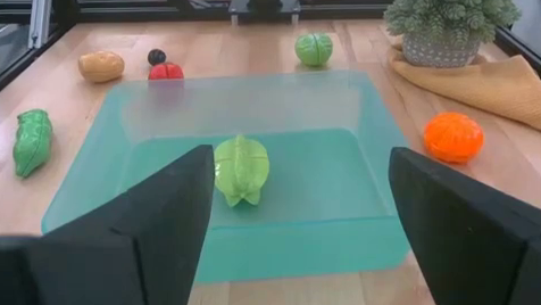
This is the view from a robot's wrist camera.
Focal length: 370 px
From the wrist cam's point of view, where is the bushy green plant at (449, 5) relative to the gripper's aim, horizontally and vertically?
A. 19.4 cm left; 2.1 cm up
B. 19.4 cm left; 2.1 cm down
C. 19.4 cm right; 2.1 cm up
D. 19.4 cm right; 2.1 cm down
C

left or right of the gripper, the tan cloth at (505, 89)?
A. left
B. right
B

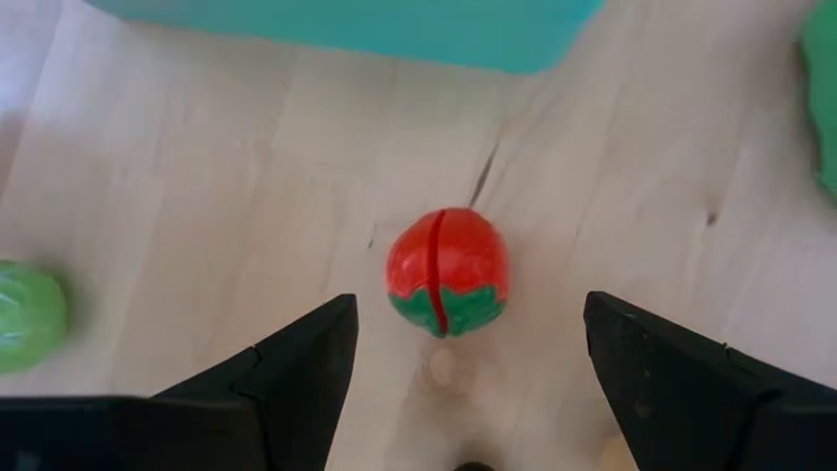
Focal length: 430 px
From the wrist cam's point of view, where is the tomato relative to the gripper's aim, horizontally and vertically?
0.3 cm left; 0.3 cm up

